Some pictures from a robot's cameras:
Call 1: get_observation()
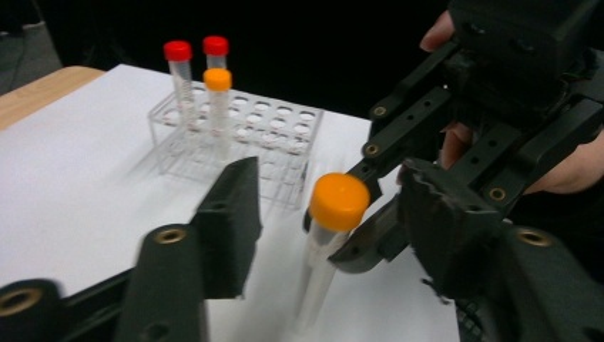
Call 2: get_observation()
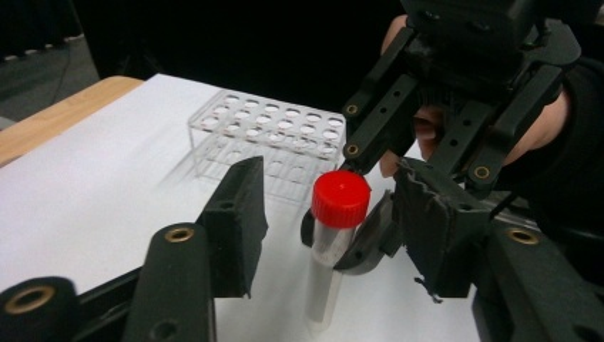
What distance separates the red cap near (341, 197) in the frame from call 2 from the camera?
111 millimeters.

